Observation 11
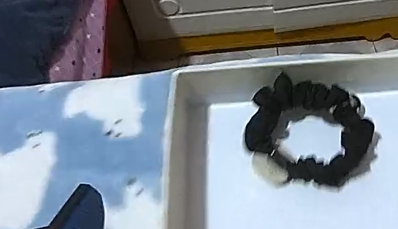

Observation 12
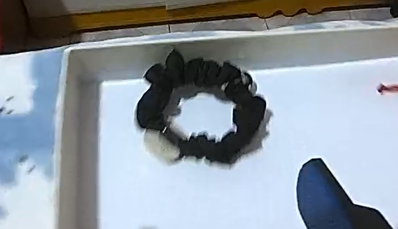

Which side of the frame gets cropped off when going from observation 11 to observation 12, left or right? Left
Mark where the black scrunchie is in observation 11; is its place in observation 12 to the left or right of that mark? Left
